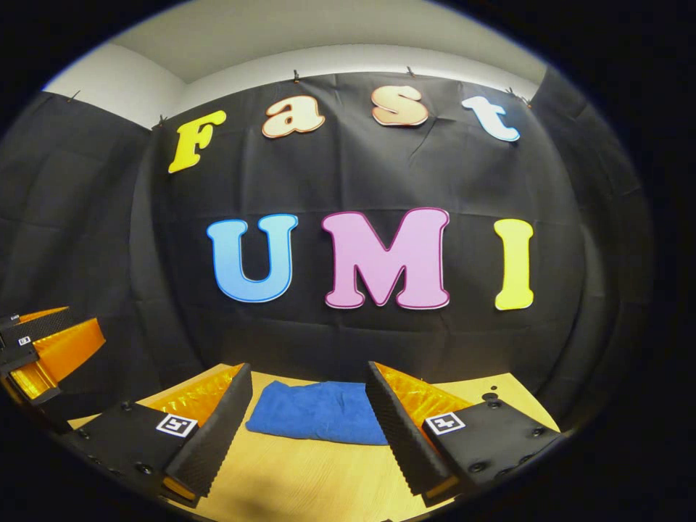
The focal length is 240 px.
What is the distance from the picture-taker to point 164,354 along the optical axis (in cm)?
63.2

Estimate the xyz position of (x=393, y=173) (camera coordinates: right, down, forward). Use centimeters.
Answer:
(14.0, -28.5, 62.6)

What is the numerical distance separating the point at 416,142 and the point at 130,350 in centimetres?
130.4

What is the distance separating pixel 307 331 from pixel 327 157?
23.89 inches

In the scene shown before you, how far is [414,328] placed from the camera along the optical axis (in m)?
0.604

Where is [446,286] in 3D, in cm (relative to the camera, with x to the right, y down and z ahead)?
(26.7, 7.3, 58.6)

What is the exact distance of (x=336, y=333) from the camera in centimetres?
64.3

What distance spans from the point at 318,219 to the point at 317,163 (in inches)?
8.19

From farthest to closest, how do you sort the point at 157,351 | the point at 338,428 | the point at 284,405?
1. the point at 157,351
2. the point at 284,405
3. the point at 338,428

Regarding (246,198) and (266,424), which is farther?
(246,198)

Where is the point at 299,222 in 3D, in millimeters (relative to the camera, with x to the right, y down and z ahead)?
(-137, -126, 654)

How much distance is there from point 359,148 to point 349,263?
0.403 meters

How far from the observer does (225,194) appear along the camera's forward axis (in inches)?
26.45

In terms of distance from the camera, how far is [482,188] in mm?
590

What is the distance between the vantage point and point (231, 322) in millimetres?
690

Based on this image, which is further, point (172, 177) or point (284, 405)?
point (172, 177)

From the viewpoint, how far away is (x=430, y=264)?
59.1 centimetres

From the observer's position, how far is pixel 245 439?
0.338 meters

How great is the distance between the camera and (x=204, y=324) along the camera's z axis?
70.5 cm

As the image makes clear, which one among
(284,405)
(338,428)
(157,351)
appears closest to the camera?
(338,428)

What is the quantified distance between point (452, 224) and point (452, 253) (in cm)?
9.0

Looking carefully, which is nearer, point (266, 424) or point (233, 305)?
point (266, 424)

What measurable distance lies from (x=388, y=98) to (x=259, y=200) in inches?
25.06
